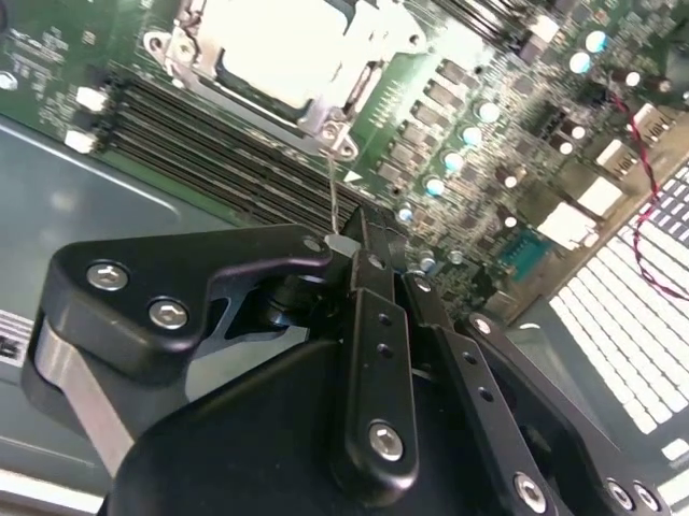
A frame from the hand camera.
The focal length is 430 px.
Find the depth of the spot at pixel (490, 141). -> Approximately 0.203 metres.
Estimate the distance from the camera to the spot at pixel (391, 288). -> The spot at pixel (391, 288) sits about 0.112 metres away.
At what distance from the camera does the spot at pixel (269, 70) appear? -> Roughly 0.178 metres from the viewpoint.
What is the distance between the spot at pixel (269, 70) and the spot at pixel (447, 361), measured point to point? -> That's roughly 0.144 metres.
